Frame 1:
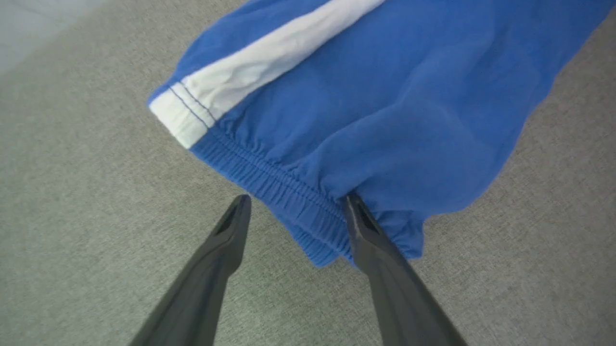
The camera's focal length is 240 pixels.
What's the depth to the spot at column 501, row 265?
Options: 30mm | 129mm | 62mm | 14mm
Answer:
129mm
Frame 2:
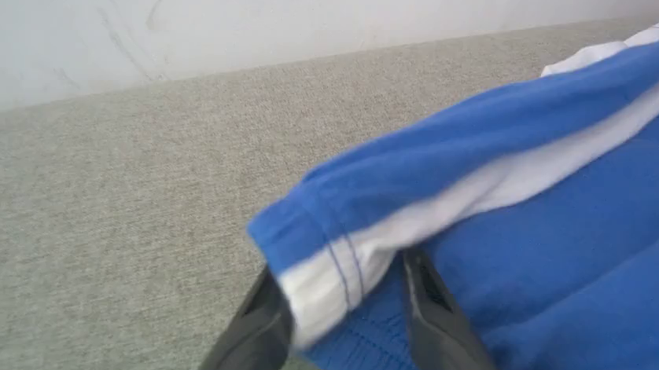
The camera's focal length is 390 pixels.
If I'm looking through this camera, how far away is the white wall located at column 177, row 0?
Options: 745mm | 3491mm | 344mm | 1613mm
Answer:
344mm
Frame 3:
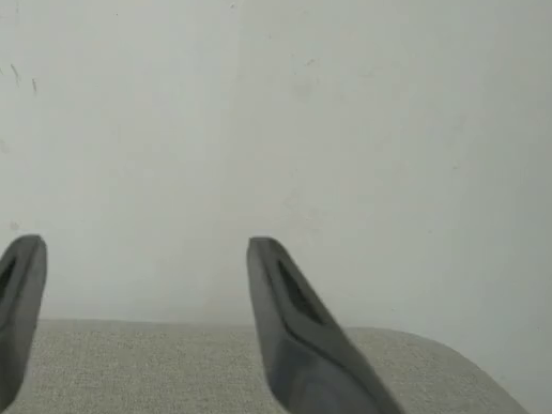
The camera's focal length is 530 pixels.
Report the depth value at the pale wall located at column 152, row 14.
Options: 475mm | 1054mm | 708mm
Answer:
475mm
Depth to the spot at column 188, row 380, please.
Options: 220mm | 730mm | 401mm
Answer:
401mm
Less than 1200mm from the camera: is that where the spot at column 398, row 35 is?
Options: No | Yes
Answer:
Yes
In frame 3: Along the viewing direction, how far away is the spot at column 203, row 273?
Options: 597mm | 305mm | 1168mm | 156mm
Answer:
597mm
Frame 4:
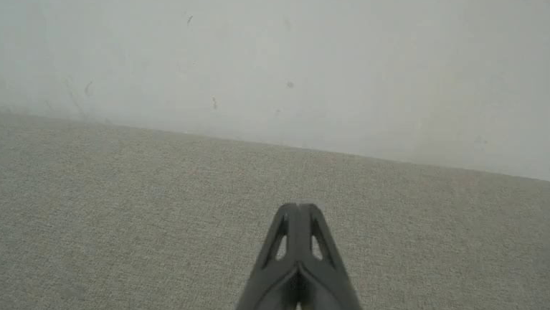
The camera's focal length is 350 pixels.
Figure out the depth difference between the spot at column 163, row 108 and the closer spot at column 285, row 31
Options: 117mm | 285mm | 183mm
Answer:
117mm
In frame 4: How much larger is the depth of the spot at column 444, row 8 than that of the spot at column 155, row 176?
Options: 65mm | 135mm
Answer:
65mm
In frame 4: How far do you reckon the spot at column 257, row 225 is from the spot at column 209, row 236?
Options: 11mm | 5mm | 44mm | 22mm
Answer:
44mm
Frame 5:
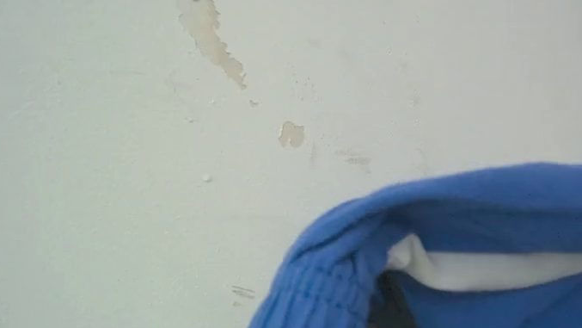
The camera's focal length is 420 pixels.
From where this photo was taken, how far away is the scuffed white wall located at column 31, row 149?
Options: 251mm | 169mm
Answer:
251mm
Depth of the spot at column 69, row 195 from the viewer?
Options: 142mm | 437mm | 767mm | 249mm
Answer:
249mm
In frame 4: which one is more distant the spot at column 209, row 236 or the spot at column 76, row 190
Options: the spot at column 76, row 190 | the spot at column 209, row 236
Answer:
the spot at column 76, row 190
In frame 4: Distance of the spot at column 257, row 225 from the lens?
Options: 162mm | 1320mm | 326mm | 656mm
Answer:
326mm
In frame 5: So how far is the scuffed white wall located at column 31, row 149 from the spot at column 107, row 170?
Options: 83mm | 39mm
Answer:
39mm
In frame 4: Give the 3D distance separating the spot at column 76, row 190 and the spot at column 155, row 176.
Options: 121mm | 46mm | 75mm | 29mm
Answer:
75mm
